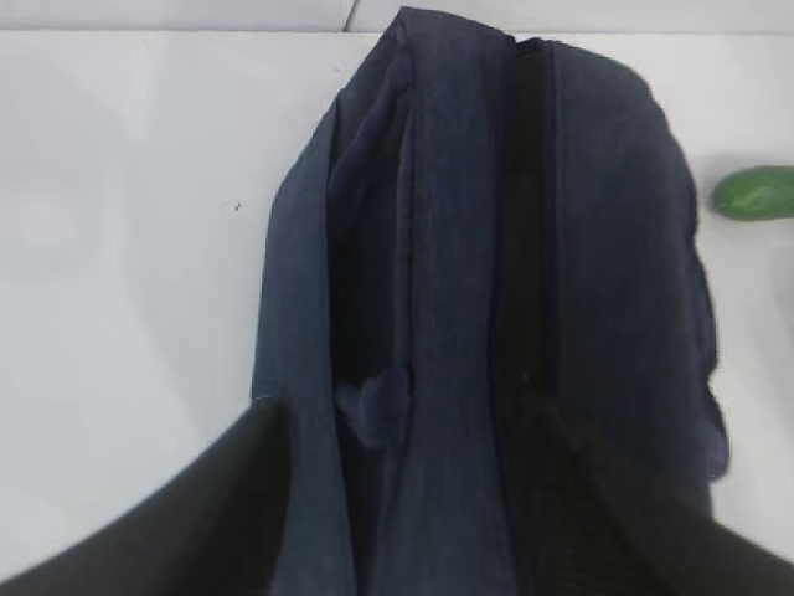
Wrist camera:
Figure out whether the cucumber located at column 754, row 193 lies left or right of the hand. right
The cucumber located at column 754, row 193: still ahead of the fingertips after they advance 60 centimeters in the direction they face? (yes/no) no
